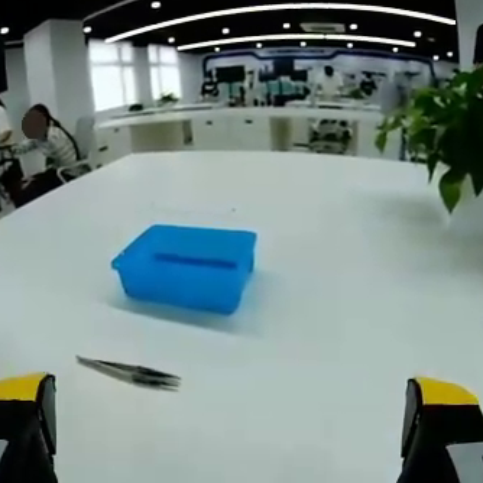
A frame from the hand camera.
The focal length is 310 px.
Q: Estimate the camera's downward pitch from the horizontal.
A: 29°
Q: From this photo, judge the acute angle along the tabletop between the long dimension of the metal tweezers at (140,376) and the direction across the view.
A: 14°
